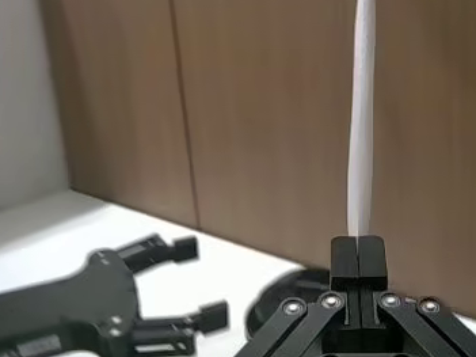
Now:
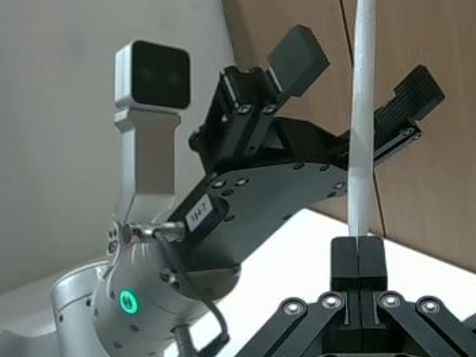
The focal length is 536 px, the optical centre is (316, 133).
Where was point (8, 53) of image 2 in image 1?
out of view
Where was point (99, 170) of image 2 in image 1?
out of view
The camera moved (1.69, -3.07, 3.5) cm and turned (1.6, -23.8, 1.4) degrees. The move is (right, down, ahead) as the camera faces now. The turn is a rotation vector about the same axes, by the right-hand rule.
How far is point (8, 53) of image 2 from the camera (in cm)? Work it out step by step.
In image 1: out of view, so can't triangulate
Depth ≈ 80.1 cm
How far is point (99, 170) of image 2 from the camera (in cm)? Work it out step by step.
In image 1: out of view, so can't triangulate
Depth ≈ 89.0 cm
